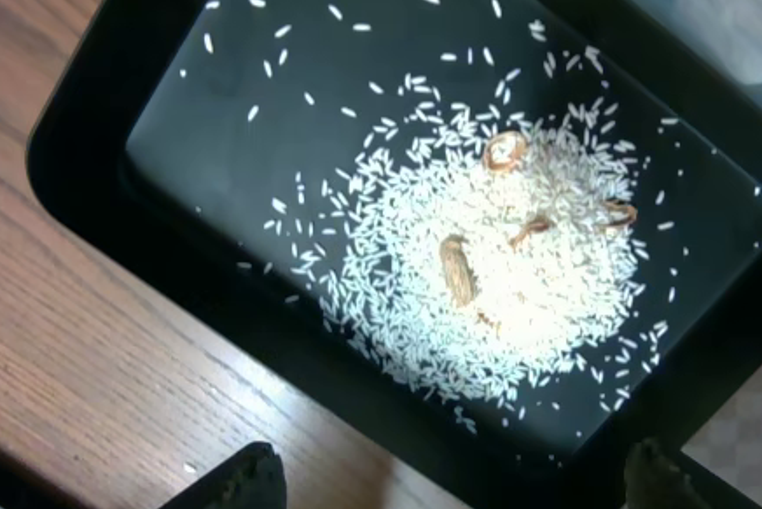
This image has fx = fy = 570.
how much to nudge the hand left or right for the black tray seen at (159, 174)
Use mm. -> 127 millimeters left.
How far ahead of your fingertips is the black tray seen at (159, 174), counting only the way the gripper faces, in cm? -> 17 centimeters.
